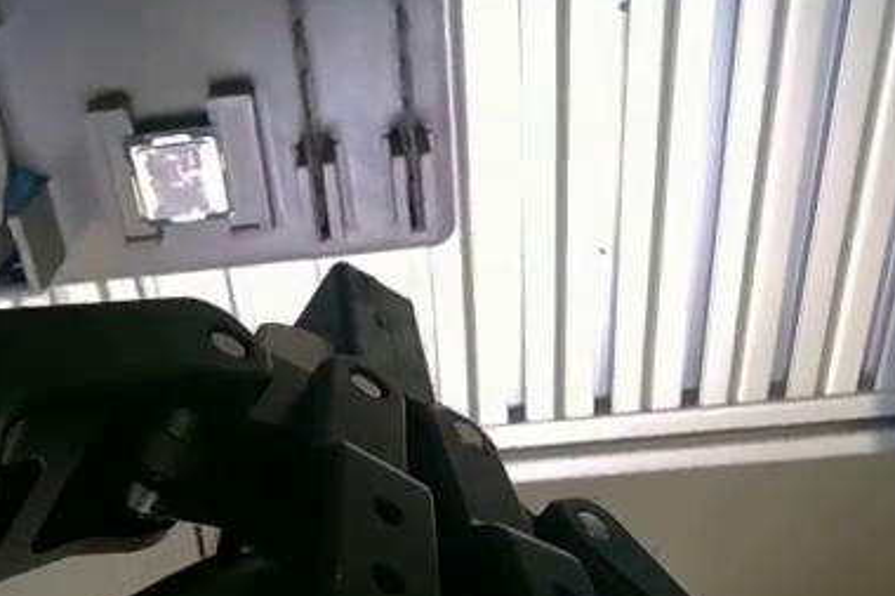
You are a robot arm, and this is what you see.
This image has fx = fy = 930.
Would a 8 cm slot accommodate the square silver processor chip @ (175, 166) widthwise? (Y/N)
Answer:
Y
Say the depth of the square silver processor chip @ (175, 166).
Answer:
Somewhere near 0.354 m.
